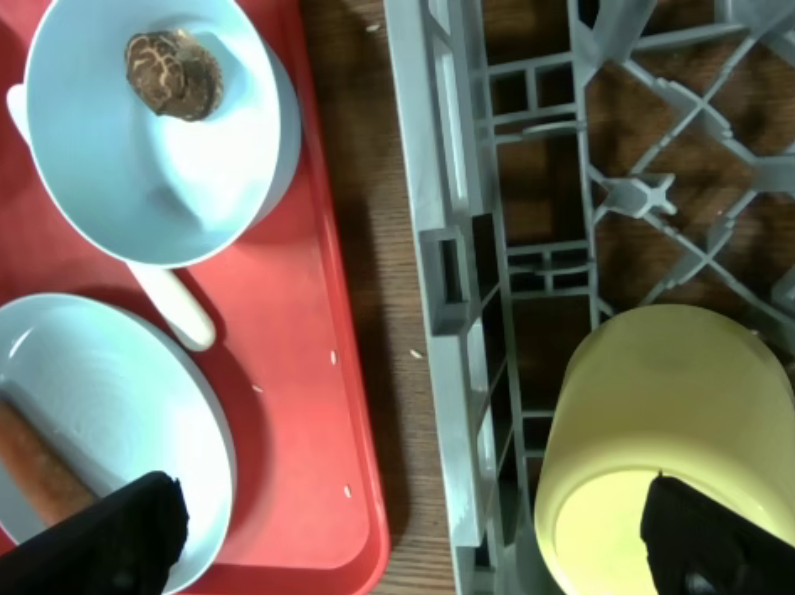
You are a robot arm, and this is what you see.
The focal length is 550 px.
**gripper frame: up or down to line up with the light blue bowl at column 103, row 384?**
Down.

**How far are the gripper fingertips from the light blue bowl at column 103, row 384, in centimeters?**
About 27.6 cm.

